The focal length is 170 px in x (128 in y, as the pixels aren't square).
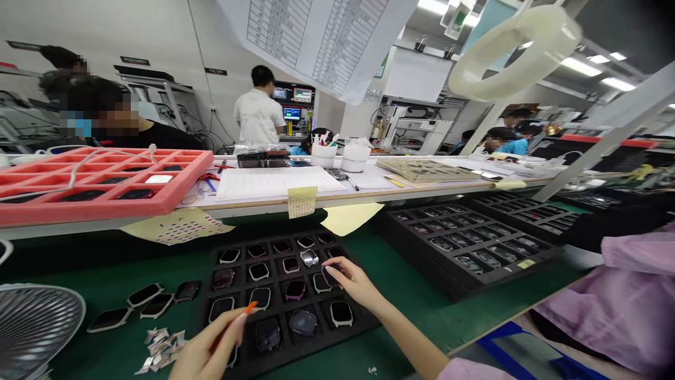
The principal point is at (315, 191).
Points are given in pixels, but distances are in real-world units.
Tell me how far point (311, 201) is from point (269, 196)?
9.9cm

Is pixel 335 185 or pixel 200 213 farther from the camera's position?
pixel 335 185

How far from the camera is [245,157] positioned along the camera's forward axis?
0.53 metres

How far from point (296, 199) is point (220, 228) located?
0.637ft

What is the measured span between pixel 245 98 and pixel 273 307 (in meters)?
1.78

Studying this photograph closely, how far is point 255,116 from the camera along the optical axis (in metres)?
1.49

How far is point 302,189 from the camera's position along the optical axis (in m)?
0.35

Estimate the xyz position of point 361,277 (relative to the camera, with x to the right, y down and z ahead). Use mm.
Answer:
(83, 207, 305)

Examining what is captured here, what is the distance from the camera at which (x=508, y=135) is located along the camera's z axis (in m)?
1.61

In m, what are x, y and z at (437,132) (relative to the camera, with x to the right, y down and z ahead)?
(0.795, -0.511, 1.099)

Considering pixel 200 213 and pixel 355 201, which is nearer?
pixel 200 213

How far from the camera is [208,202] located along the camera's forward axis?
1.089 feet

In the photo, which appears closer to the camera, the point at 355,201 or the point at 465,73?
the point at 465,73

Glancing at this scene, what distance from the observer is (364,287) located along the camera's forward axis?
0.944 ft

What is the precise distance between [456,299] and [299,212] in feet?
1.47

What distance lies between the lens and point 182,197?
33.3 centimetres

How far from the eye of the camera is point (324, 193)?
1.411ft

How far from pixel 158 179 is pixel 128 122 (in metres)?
0.86

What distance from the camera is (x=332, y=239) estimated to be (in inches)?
20.80

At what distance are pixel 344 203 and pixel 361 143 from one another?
0.894 ft

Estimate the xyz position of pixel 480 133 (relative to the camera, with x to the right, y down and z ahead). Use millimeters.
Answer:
(988, -461, 1008)
